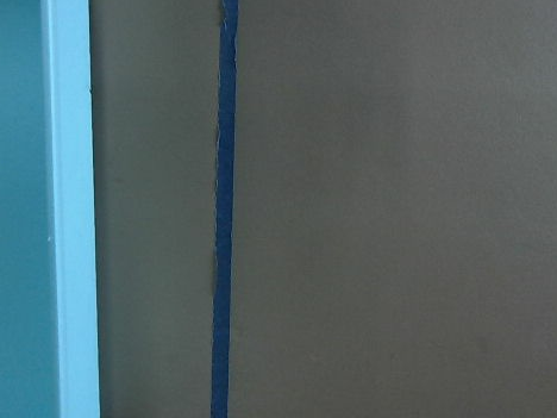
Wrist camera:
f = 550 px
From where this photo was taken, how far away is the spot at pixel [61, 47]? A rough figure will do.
22 centimetres.
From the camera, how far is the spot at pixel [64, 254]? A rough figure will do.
23 centimetres.
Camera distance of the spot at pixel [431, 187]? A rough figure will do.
34 centimetres.
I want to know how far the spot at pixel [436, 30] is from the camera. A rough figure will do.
33 centimetres.
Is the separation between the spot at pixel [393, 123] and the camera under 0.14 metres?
No.
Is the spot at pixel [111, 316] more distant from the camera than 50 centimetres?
No.
